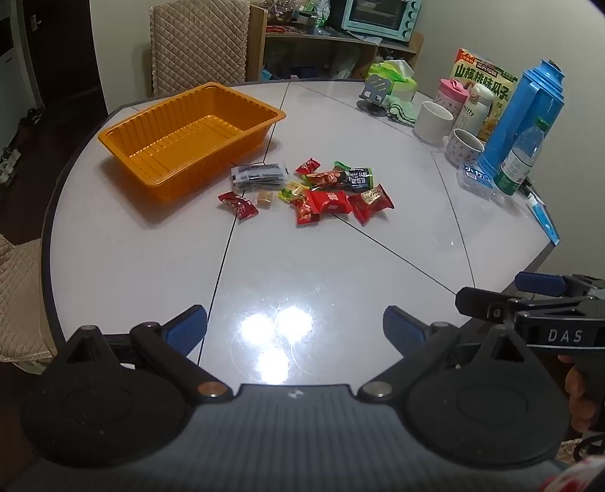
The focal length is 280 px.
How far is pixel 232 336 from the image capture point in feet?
0.980

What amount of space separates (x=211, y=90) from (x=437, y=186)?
0.509 meters

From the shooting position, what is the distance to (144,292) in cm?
30.9

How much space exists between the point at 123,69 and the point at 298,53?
97.5 centimetres

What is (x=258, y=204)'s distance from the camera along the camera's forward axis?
0.416 metres

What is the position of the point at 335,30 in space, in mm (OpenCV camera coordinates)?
(198, -1029, 1107)

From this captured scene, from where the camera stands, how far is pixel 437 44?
1078 millimetres

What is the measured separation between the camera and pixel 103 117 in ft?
5.665

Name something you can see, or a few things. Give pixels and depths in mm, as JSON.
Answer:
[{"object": "small brown candy", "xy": [265, 199], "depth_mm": 409}, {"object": "empty orange tray", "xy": [125, 130], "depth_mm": 414}, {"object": "grey pouch", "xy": [259, 175], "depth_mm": 420}]

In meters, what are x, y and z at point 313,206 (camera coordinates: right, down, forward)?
(0.026, -0.046, 0.399)

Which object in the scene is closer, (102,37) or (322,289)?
(322,289)

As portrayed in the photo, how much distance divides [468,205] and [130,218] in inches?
24.39

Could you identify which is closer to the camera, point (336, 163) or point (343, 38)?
point (336, 163)

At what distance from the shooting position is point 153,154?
0.456 metres

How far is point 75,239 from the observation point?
332 mm

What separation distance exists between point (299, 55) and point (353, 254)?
1.475m

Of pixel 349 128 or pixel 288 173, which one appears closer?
pixel 288 173

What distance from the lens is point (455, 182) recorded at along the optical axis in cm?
54.0
